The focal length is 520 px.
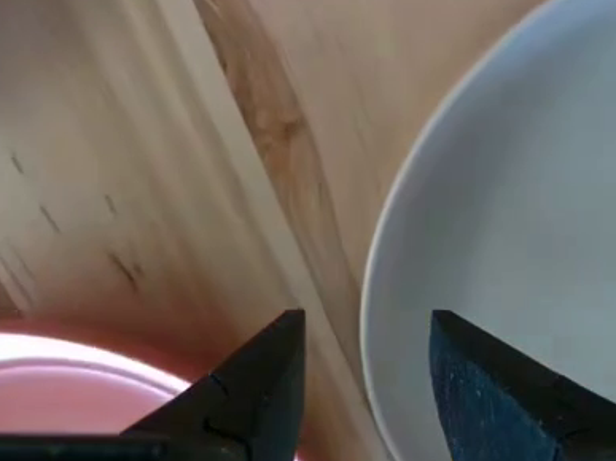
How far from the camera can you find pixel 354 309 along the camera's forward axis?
15.9 centimetres

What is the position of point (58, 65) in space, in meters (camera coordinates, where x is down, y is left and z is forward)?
(-0.044, 0.067, 0.142)

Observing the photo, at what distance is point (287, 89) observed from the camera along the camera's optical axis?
14.2 cm

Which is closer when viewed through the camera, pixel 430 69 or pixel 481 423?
pixel 481 423

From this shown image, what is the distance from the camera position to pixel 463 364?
0.08 meters

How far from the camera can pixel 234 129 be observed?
0.14 metres

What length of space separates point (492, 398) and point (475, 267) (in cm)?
8.5

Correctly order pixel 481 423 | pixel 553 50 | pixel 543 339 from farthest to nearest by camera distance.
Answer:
pixel 543 339, pixel 553 50, pixel 481 423

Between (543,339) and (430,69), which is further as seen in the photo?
(543,339)

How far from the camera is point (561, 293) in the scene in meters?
0.15

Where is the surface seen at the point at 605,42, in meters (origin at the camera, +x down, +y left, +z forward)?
(-0.050, -0.079, 0.135)

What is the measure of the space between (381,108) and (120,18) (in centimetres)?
7.3

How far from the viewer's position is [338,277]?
0.513 feet

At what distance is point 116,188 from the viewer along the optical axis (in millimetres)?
151

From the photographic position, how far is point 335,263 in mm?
155

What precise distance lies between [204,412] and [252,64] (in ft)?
0.34

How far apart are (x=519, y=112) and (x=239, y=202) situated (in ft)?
0.27

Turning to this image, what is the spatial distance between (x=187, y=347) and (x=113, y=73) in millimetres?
84

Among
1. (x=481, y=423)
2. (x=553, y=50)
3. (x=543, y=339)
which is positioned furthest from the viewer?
(x=543, y=339)

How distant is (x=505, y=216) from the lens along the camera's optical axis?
0.490ft

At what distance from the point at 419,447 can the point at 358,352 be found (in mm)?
35

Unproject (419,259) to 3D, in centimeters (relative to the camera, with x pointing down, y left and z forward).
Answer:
(0.9, -3.4, 15.4)

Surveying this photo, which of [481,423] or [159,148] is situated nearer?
[481,423]
